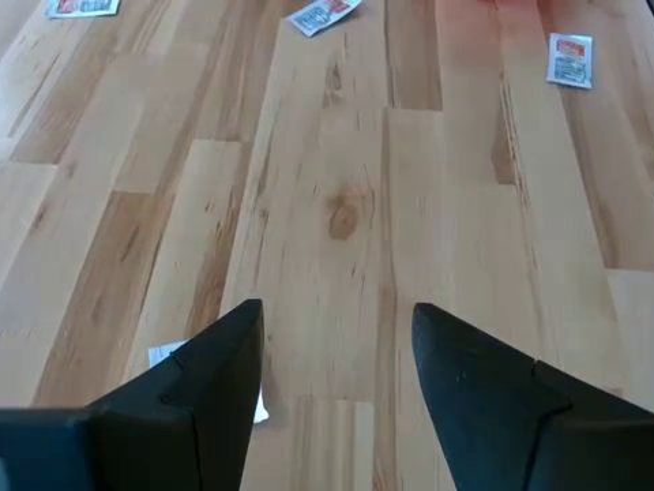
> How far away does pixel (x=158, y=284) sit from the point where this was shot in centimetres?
25.4 centimetres.
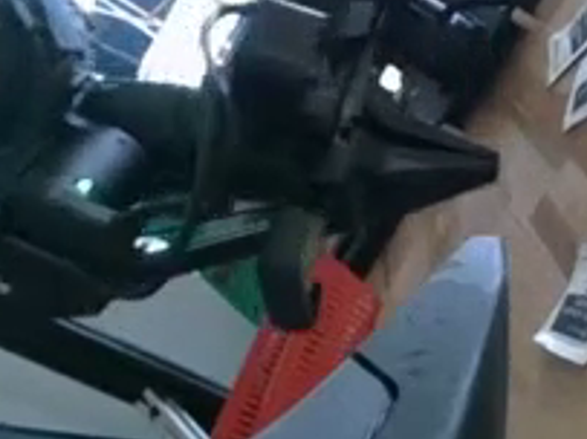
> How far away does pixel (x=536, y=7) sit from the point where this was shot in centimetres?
69.5 centimetres.
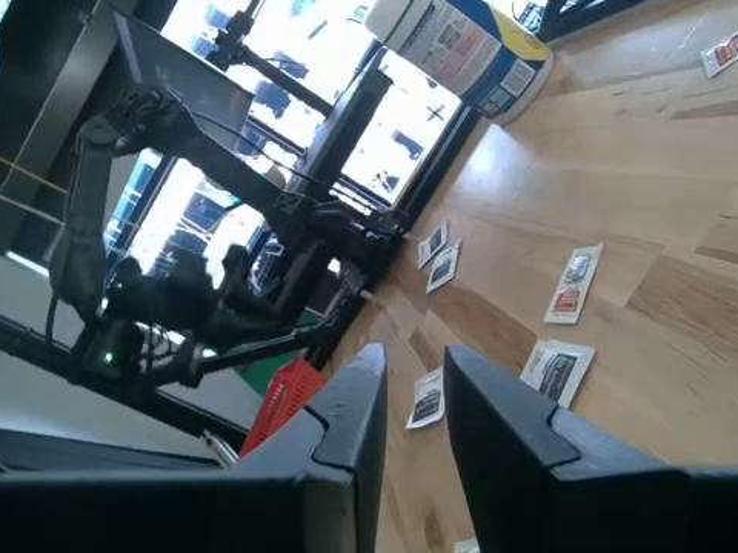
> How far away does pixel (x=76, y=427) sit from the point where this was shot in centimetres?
232.2 centimetres.
